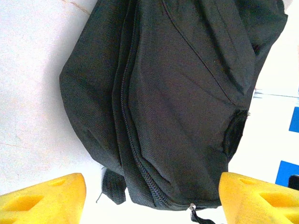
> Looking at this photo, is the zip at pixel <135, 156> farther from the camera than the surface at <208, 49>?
no
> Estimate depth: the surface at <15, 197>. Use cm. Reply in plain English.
The z-distance from the camera to the surface at <15, 197> is 6.8 cm.
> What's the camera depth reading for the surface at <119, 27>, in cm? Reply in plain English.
The estimated depth of the surface at <119, 27> from the camera is 16.1 cm.
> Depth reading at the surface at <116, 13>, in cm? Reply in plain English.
In camera coordinates, the surface at <116, 13> has a depth of 15.7 cm.
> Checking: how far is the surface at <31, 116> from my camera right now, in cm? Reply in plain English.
The camera sees the surface at <31, 116> at a depth of 13.9 cm.
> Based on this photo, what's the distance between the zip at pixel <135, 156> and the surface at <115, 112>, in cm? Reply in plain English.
The vector from the zip at pixel <135, 156> to the surface at <115, 112> has a length of 4.1 cm.
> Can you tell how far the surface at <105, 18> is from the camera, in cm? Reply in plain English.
The distance from the camera to the surface at <105, 18> comes out to 15.3 cm.
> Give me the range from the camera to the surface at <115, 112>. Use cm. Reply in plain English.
The camera is separated from the surface at <115, 112> by 15.7 cm.
